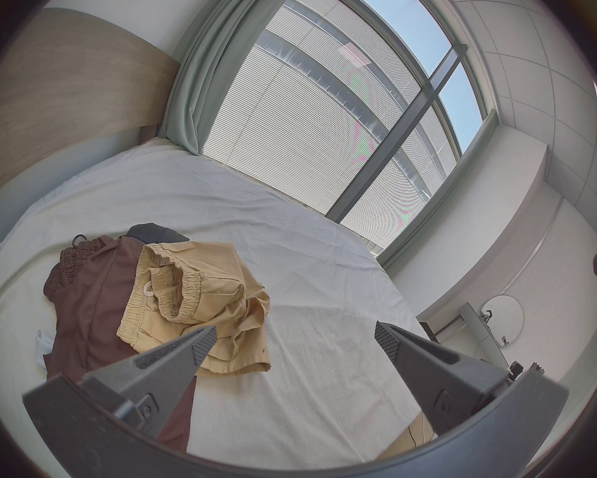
Could you check if the point at column 370, row 163 is closer to the camera than 240 cm? (Y/N) Y
Tell me: the point at column 182, row 259 or the point at column 238, row 238, which is nearer the camera? the point at column 182, row 259
If I'm looking through this camera, how far away is the point at column 438, row 302 (cm)? 161.6 cm
distance camera the point at column 313, row 228
In cm, please. 110.5 cm
Is the camera closer to the point at column 309, row 206 than to the point at column 226, row 363? (Y/N) N
Distance, the point at column 238, row 238 to the point at column 370, row 163 (cm)? 141.7 cm
